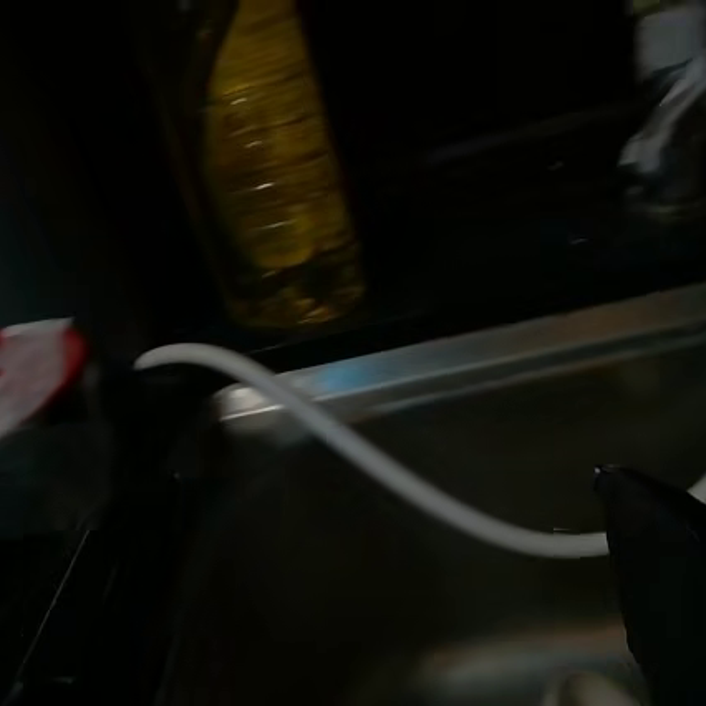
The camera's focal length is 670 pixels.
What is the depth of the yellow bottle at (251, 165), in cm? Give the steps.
Real size ≈ 7.1 cm
Edges: (203, 173), (333, 152)
Apparent size = √((333 − 203)² + (173 − 152)²) = 132 px
Depth = focal length × real size / apparent size = 670 × 7.1 / 132 = 36.0 cm
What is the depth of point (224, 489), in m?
0.321
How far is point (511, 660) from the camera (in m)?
0.388
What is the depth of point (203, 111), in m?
0.341
